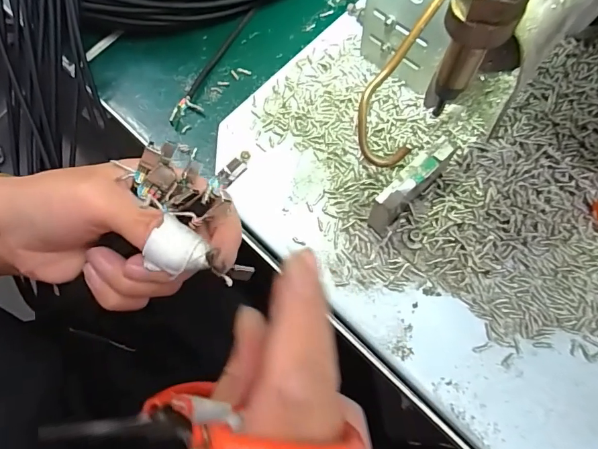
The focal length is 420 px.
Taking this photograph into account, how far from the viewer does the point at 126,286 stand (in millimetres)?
191

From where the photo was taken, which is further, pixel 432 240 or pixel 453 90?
pixel 432 240

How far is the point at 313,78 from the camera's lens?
0.919 ft

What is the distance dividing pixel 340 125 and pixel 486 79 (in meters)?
0.102

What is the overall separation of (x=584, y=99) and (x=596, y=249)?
0.093m

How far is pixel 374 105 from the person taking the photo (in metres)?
0.271

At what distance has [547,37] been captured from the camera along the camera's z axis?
0.482 feet

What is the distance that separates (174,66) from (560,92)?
0.255m

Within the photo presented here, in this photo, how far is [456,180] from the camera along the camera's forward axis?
0.243 metres

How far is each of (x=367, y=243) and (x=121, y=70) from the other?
224 mm

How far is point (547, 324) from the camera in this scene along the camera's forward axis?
0.225 m

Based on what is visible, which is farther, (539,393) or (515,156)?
(515,156)

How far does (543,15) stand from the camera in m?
0.142

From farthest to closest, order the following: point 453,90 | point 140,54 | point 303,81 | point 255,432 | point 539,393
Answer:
point 140,54 → point 303,81 → point 539,393 → point 453,90 → point 255,432

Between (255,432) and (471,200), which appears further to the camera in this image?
(471,200)

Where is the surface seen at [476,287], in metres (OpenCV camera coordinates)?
(0.094, 0.033, 0.231)

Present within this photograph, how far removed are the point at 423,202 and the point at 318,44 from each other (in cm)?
13.5

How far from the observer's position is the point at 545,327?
225mm

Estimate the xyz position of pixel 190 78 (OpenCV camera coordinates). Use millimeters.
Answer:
(-80, -107, 303)

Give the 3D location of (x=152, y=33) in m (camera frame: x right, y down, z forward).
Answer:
(-0.112, -0.145, 0.312)

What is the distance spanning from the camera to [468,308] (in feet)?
0.751

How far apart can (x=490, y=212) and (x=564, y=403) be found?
0.099m

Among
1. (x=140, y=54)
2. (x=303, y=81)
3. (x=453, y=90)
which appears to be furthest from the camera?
(x=140, y=54)
